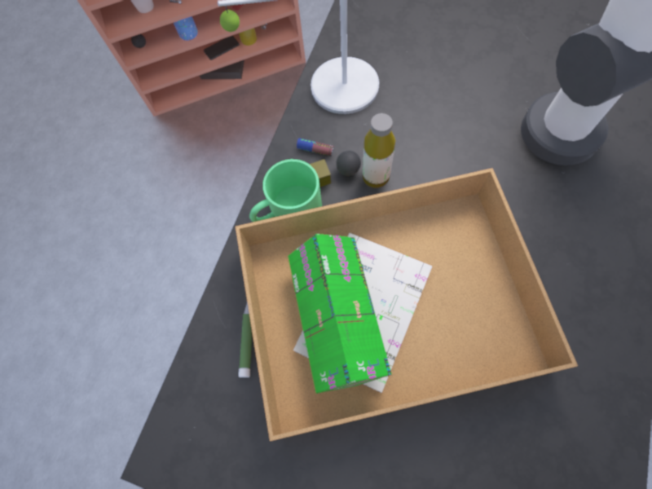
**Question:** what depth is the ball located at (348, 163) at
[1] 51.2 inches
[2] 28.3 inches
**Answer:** 2

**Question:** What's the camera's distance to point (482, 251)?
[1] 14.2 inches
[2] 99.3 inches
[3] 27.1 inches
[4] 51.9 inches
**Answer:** 3

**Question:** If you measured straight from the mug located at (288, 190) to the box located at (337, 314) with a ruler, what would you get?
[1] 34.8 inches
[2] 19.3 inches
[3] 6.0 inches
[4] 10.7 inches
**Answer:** 4

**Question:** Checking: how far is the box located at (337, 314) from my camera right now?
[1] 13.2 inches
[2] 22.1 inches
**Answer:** 2

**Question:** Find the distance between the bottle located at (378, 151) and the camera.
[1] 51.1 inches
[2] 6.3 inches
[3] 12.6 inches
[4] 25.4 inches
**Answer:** 4

